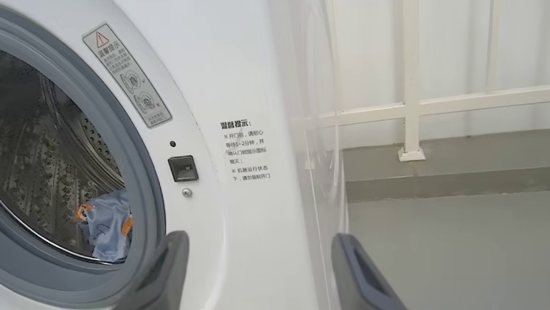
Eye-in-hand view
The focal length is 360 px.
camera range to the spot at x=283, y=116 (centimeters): 24.4
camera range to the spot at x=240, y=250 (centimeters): 29.1
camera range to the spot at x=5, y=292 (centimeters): 41.1
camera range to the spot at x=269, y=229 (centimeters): 27.8
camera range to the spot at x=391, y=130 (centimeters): 107.5
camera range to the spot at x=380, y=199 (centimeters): 106.8
